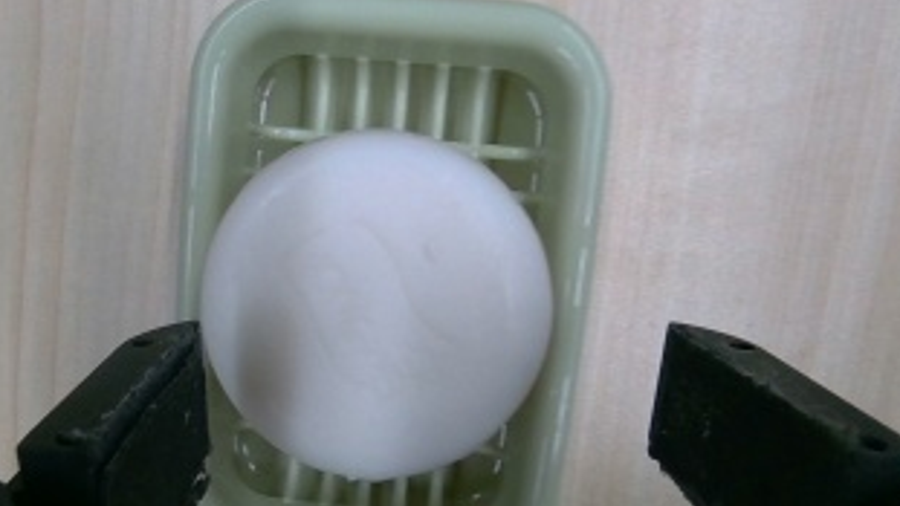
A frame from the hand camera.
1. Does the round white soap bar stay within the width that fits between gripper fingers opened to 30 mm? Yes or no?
no
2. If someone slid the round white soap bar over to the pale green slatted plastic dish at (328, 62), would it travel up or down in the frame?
up
